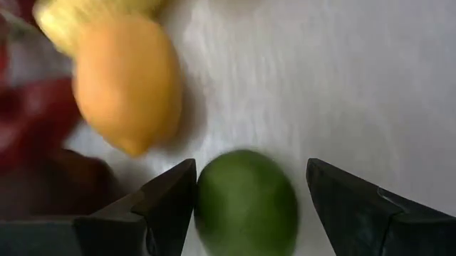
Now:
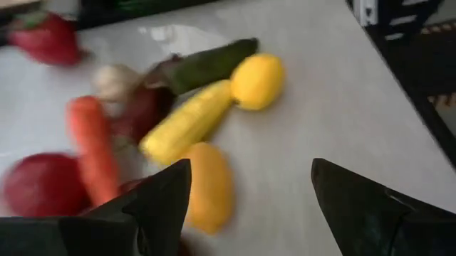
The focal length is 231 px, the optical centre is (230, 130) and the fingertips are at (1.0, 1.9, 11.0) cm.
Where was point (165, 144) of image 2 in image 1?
[66, 15]
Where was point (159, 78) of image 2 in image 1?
out of view
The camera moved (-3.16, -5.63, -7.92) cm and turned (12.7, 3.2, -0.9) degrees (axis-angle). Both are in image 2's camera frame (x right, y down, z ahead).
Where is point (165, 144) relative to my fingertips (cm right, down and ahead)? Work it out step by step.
Match in image 1: (66, 15)
Lens distortion: small
Without the rotation = (66, 15) rotated by (-12.7, -3.2, 0.9) degrees = (62, 68)
Disparity in x = 62 - 165 = -103 px
Pixels from centre = 62 - 230 = -168 px
Depth = (focal length × move right - pixels from centre × move ahead) / disparity = (231 × (-3.16) - (-168) × (-7.92)) / (-103) = (-729.96 - 1330.56) / (-103) = -2060.52 / (-103) = 20.0 cm
Right of the camera = (x - centre x) × depth / focal length = (165 - 230) × 20.0 / 231 = -5.6 cm
Down from the camera = (y - centre y) × depth / focal length = (144 - 130) × 20.0 / 231 = 1.2 cm
From the fingertips = (right, down, depth) - fingertips = (-5.6, 1.2, 20.0) - (1.0, 1.9, 11.0) = (-6.6, -0.7, 9.0) cm
Between the fingers? no
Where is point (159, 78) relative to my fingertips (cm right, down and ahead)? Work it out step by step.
Match in image 1: out of view, so can't triangulate
Depth by eye ≈ 24.3 cm
Right of the camera = (x - centre x) × depth / focal length = (159 - 230) × 24.3 / 231 = -7.5 cm
Down from the camera = (y - centre y) × depth / focal length = (78 - 130) × 24.3 / 231 = -5.5 cm
From the fingertips = (right, down, depth) - fingertips = (-7.5, -5.5, 24.3) - (1.0, 1.9, 11.0) = (-8.5, -7.4, 13.3) cm
Between the fingers? no
